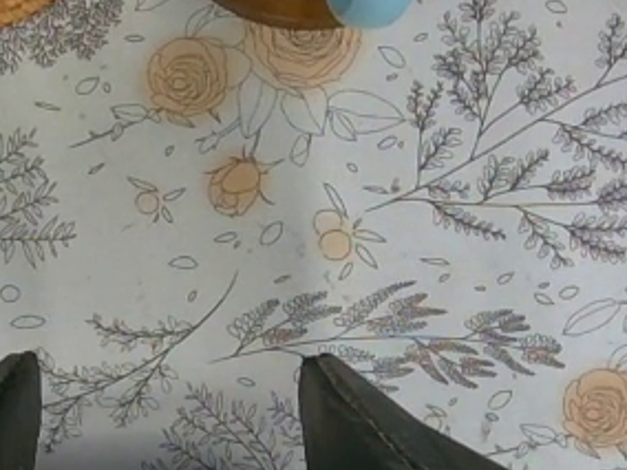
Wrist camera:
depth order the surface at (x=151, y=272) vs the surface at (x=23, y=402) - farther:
the surface at (x=151, y=272)
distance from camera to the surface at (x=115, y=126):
28.3 cm
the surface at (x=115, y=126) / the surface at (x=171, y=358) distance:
7.9 cm
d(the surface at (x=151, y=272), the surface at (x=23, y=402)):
15.6 cm
